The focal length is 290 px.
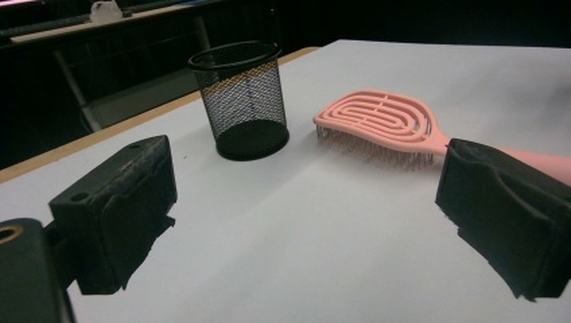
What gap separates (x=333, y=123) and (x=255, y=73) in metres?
0.085

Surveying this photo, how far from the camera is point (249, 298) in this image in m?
0.175

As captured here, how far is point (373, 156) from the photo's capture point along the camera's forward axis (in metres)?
0.277

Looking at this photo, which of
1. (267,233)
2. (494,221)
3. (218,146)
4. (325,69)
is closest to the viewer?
(494,221)

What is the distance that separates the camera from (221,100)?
26.8cm

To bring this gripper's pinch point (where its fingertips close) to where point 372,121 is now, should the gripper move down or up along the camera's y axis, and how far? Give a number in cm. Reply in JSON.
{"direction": "up", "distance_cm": 3.9}

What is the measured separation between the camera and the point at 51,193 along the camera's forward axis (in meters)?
0.302

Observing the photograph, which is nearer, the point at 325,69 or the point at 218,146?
the point at 218,146

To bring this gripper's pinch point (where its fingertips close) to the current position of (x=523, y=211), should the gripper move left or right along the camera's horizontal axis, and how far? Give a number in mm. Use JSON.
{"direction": "right", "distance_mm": 42}

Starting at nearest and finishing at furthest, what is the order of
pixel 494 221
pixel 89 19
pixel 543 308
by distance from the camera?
pixel 494 221 → pixel 543 308 → pixel 89 19

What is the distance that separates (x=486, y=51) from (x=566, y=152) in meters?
0.305

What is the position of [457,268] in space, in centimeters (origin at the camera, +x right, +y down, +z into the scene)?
(10.2, 6.4, 17.3)

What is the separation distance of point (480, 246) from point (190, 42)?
80.29 inches

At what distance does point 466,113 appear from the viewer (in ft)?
1.055

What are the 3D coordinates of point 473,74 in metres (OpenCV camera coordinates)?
(0.264, -0.122, 0.407)

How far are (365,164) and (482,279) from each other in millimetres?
128

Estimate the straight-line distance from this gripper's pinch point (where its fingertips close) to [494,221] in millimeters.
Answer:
59

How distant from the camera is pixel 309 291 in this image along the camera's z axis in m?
0.174

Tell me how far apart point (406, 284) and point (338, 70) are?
405 mm

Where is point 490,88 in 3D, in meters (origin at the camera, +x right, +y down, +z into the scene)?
(0.259, -0.093, 0.365)

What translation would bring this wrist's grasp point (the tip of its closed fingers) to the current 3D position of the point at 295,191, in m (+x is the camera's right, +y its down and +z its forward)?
(-0.001, 0.024, 0.139)

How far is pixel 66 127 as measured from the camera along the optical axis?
56.74 inches

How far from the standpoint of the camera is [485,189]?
7.2 centimetres

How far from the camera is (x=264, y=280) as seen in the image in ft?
0.602

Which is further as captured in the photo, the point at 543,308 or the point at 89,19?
the point at 89,19

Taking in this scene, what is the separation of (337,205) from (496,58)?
1.331ft

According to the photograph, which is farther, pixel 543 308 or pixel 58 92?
pixel 58 92
